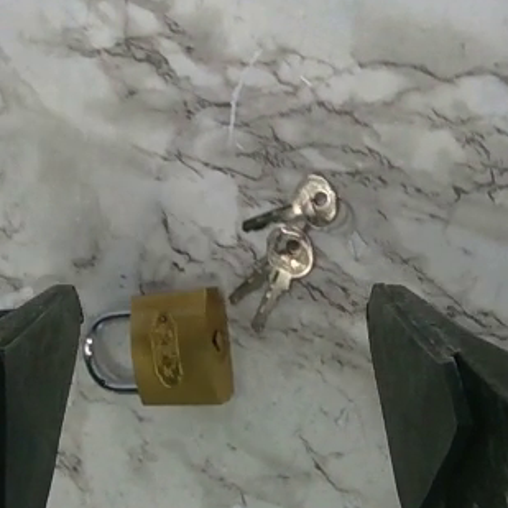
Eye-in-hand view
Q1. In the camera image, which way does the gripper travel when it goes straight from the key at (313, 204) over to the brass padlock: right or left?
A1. left

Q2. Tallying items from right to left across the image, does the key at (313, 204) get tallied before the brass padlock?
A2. yes

